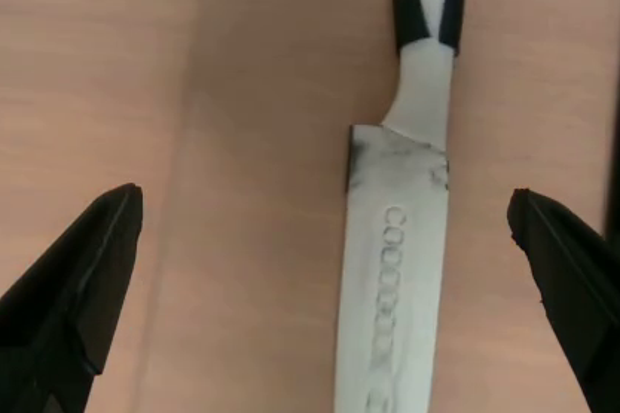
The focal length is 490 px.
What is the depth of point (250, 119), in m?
0.22
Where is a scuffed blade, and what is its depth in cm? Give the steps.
Location: (396, 220)
Opposite edges: (340, 296), (438, 303)
Span in the image = √((438 − 340)² + (303 − 296)²) = 98 px
True span ≈ 3.9 cm
Distance from the camera = focal length × true span ÷ span in the image = 490 × 3.9 ÷ 98 = 19.5 cm
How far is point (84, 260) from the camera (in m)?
0.10
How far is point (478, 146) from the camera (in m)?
0.21
